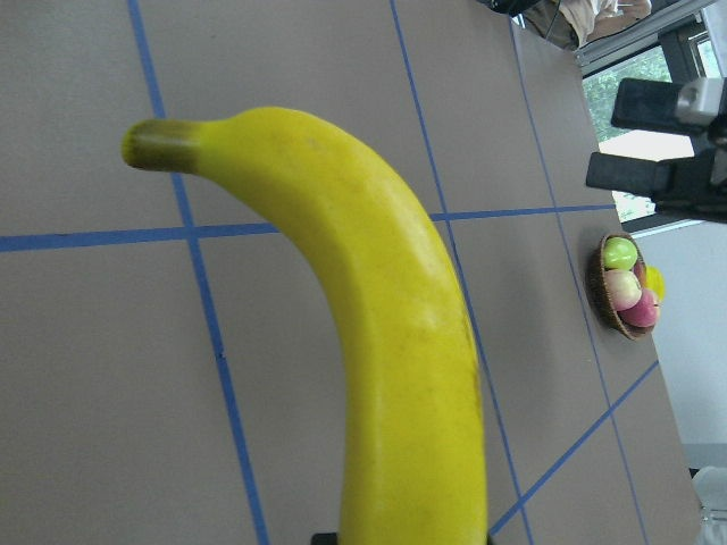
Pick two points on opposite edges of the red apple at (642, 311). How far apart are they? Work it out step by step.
Physical span: about 7.9 cm
Edge pixels: (630, 324), (657, 297)
Span in the image = sqrt((657 - 630)^2 + (324 - 297)^2) = 38 px
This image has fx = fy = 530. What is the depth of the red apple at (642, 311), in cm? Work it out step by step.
Distance from the camera = focal length * physical span / span in the image = 530 * 7.9 / 38 = 110.2 cm
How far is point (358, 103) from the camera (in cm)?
63.5
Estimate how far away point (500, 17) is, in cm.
102.5
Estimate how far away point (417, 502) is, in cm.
11.9
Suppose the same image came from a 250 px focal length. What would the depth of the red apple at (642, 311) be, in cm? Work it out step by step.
Distance from the camera = focal length * physical span / span in the image = 250 * 7.9 / 38 = 52.0 cm
